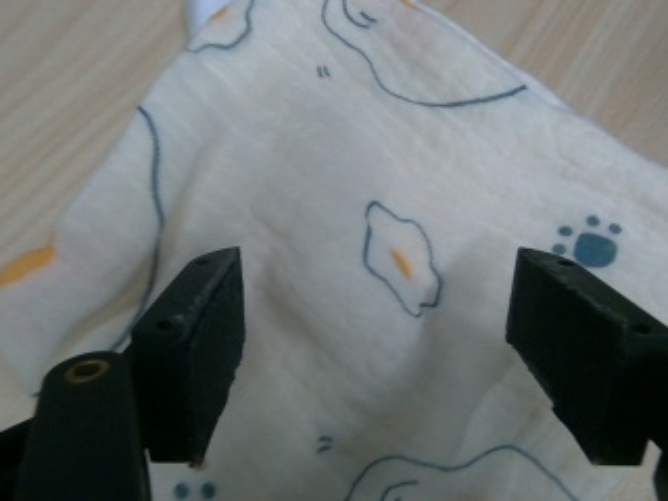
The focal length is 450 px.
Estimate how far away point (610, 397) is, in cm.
6.9
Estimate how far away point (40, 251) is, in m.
0.125
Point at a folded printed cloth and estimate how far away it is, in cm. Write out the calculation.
Pixel: (387, 209)
Edge pixels: (121, 139), (564, 430)
Size in pixels = √((564 - 121)² + (430 - 139)²) = 530 px
Real size ≈ 14.9 cm
Distance = focal length × real size / size in pixels = 450 × 14.9 / 530 = 12.7 cm
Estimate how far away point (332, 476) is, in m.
0.112
